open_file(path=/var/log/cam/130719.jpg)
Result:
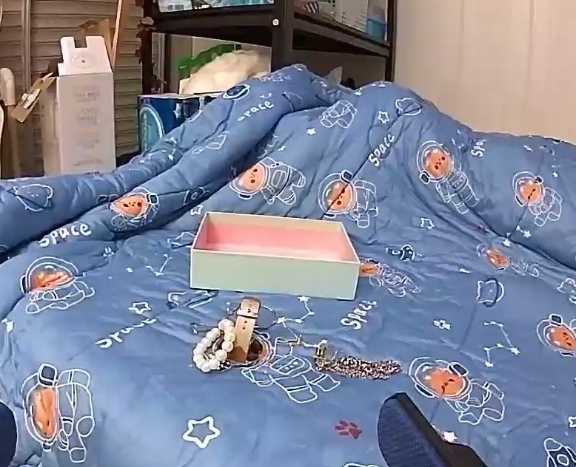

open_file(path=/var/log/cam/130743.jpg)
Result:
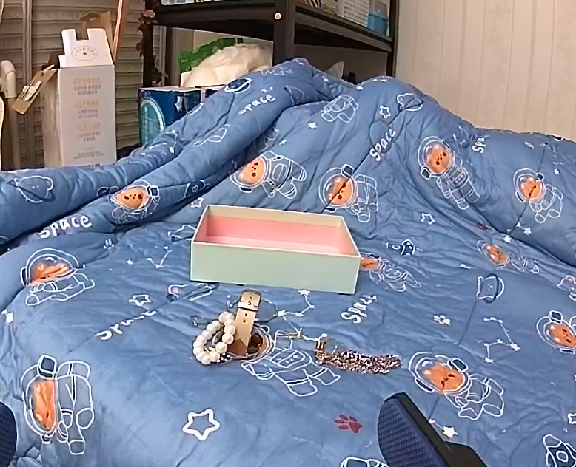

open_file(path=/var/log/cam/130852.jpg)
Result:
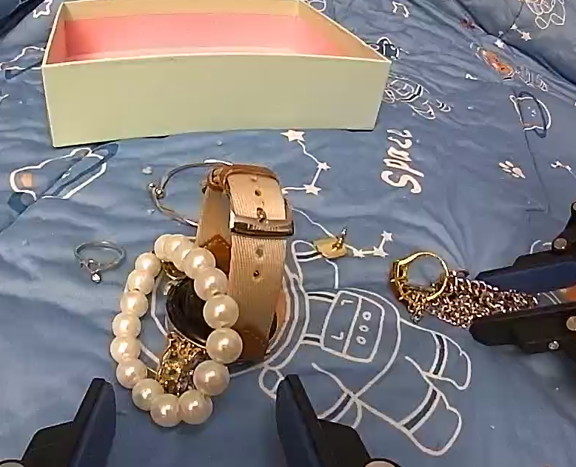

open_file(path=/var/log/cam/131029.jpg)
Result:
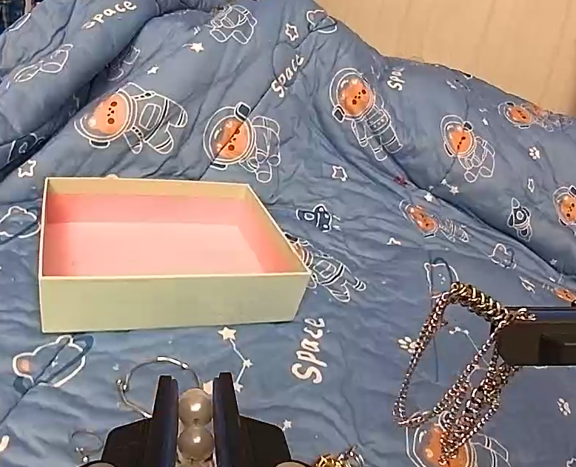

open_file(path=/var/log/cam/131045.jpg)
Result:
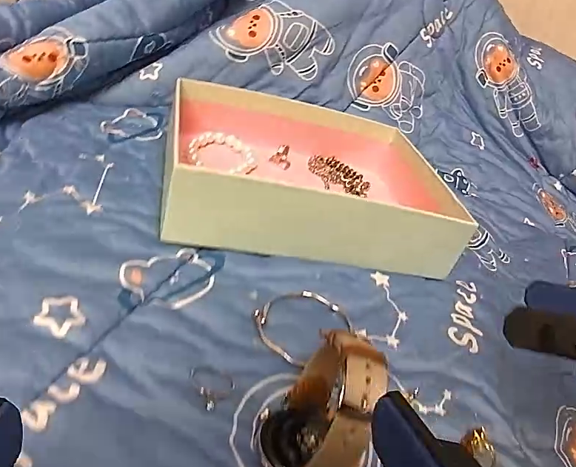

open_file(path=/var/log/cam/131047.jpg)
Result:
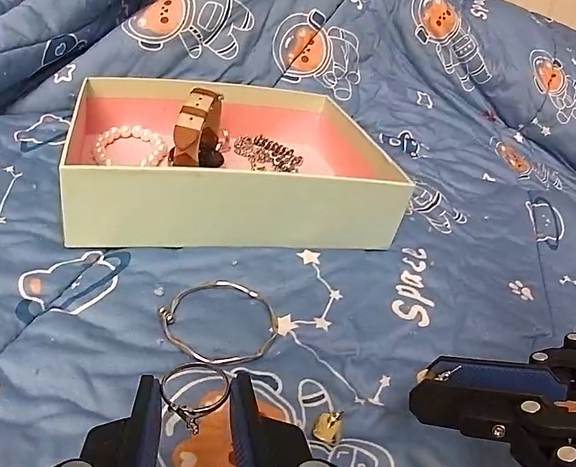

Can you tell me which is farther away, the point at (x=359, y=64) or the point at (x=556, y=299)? the point at (x=359, y=64)
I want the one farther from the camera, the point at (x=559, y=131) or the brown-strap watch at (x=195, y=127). the point at (x=559, y=131)
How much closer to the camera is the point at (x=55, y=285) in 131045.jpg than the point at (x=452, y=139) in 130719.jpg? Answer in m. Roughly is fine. 0.60 metres
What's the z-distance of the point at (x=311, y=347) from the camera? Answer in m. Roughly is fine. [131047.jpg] around 0.21 metres
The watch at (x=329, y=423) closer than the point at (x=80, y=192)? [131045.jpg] yes
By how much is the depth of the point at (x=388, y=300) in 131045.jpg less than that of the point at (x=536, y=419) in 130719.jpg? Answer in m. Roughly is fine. 0.09 metres
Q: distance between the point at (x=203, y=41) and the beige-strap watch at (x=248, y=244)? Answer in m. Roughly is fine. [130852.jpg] around 0.29 metres
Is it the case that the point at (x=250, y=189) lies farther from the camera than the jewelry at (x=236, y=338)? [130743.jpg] yes
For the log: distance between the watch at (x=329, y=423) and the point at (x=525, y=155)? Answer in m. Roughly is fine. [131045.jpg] around 0.54 metres
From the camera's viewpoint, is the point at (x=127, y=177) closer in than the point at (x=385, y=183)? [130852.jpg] yes
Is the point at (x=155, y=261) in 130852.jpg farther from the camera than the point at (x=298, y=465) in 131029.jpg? yes
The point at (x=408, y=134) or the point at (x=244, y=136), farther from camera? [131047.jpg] the point at (x=408, y=134)
